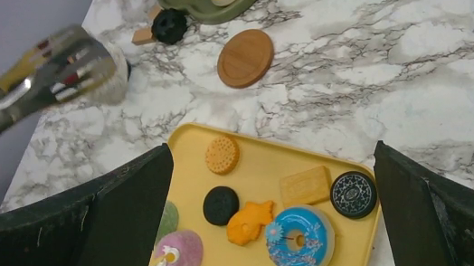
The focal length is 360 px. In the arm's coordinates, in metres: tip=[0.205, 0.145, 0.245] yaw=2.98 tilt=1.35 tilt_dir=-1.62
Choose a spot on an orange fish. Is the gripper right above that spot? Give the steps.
Orange fish: at (244, 225)
Where the gripper would land: (392, 223)
Offset right in the picture ≈ -0.156 m
Offset up in the picture ≈ 0.007 m
Picture right, in the arm's axes = (cos(yaw), sin(yaw)) = (cos(2.98), sin(2.98)) = (-0.987, 0.161)
Picture up, in the arm's axes = (-sin(yaw), cos(yaw)) = (-0.161, -0.987)
Move = offset right × picture right + offset up × picture up = -0.156 × (-0.987, 0.161) + 0.007 × (-0.161, -0.987) = (0.153, -0.032) m
Goal = tip + move = (0.205, 0.145) + (0.153, -0.032) = (0.358, 0.113) m
Length of the move = √(0.153² + (-0.032)²) = 0.156 m
Lined up (within 0.02 m)? 0.156 ≥ 0.02, so no
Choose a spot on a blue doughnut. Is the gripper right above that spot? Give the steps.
Blue doughnut: at (307, 260)
Where the gripper would land: (392, 223)
Offset right in the picture ≈ -0.076 m
Offset up in the picture ≈ -0.031 m
Picture right, in the arm's axes = (cos(yaw), sin(yaw)) = (cos(2.98), sin(2.98)) = (-0.987, 0.161)
Picture up, in the arm's axes = (-sin(yaw), cos(yaw)) = (-0.161, -0.987)
Move = offset right × picture right + offset up × picture up = -0.076 × (-0.987, 0.161) + (-0.031) × (-0.161, -0.987) = (0.080, 0.018) m
Goal = tip + move = (0.205, 0.145) + (0.080, 0.018) = (0.285, 0.163) m
Length of the move = √(0.080² + 0.018²) = 0.082 m
Lined up (within 0.02 m)? 0.082 ≥ 0.02, so no
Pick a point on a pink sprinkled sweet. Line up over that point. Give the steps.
Pink sprinkled sweet: at (180, 248)
Where the gripper would land: (392, 223)
Offset right in the picture ≈ -0.232 m
Offset up in the picture ≈ -0.014 m
Picture right, in the arm's axes = (cos(yaw), sin(yaw)) = (cos(2.98), sin(2.98)) = (-0.987, 0.161)
Picture up, in the arm's axes = (-sin(yaw), cos(yaw)) = (-0.161, -0.987)
Move = offset right × picture right + offset up × picture up = -0.232 × (-0.987, 0.161) + (-0.014) × (-0.161, -0.987) = (0.231, -0.024) m
Goal = tip + move = (0.205, 0.145) + (0.231, -0.024) = (0.436, 0.121) m
Length of the move = √(0.231² + (-0.024)²) = 0.232 m
Already lined up (within 0.02 m)? 0.232 ≥ 0.02, so no
